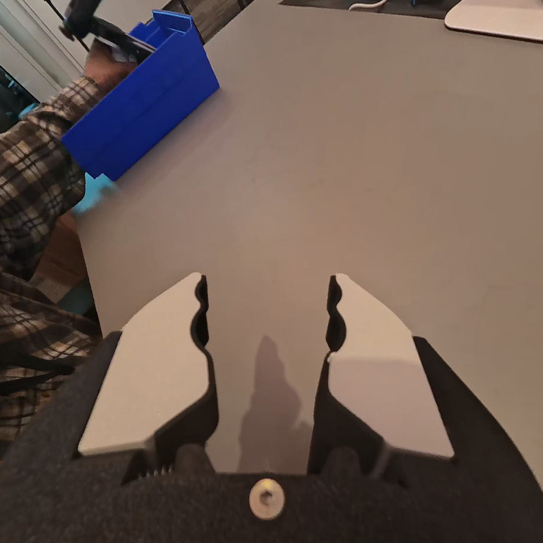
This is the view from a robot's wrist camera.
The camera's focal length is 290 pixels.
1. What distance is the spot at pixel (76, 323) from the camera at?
41.1 centimeters.
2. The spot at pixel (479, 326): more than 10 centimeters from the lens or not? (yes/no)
Yes.
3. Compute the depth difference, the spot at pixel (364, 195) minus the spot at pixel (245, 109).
-18.6 centimeters.
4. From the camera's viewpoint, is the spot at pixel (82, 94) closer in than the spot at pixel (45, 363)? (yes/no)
No.
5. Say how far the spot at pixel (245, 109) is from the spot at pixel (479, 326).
45.1 centimeters.
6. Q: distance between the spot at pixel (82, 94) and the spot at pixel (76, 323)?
38.4 centimeters.
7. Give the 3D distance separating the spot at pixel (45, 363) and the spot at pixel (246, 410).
24.9 centimeters.
